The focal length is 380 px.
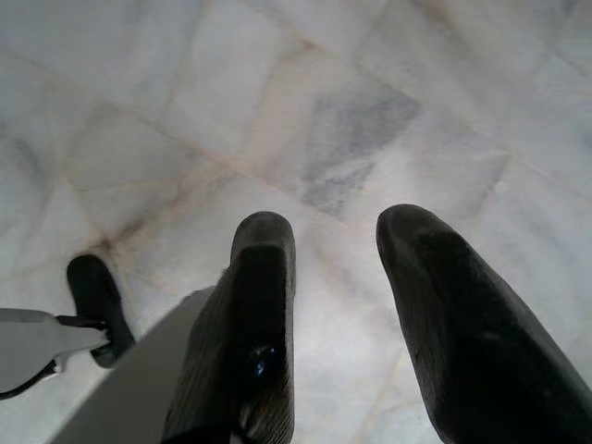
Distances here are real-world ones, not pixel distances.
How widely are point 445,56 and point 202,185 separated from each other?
47.6cm

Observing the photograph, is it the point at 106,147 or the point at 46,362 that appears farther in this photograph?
the point at 106,147

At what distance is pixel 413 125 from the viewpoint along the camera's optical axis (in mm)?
634

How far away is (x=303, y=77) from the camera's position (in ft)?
2.072

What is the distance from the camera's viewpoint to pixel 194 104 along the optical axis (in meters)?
0.632

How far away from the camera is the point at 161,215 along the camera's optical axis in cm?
62.9

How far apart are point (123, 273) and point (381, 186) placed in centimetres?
46.8

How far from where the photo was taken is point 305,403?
0.642 metres

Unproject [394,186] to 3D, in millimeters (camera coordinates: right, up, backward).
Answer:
(172, 51, -635)

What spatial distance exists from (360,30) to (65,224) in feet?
1.990

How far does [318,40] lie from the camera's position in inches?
24.87

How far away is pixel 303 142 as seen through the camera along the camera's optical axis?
0.632 meters

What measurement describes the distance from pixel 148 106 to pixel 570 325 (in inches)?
32.88

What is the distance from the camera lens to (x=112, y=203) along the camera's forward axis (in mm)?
627

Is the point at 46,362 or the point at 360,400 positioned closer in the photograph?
the point at 46,362

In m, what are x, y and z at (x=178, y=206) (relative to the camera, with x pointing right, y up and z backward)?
(-0.199, 0.016, -0.630)

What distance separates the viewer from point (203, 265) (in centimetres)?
63.1

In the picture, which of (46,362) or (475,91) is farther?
(475,91)

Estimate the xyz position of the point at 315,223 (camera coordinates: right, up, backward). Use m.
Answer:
(0.036, -0.012, -0.634)

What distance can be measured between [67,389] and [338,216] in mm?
556

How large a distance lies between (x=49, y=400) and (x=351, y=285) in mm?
563
